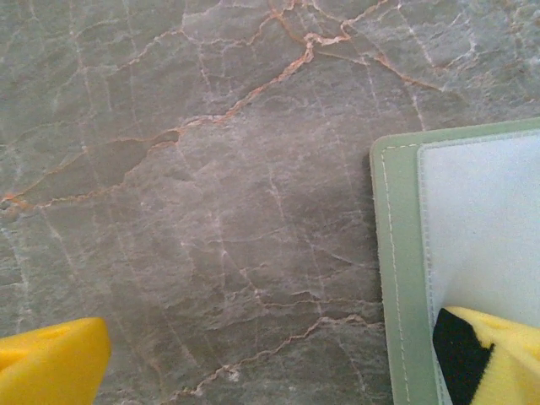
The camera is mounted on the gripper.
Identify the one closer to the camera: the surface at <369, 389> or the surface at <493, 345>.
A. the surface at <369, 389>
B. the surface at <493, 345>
B
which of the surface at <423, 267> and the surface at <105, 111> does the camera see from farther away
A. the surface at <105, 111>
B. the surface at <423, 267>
A
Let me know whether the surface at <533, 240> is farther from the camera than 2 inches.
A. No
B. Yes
B
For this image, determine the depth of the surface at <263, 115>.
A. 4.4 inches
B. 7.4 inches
A
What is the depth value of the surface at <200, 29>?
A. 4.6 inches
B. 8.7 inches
A
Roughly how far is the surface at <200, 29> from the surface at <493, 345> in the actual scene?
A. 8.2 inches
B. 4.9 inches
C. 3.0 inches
B
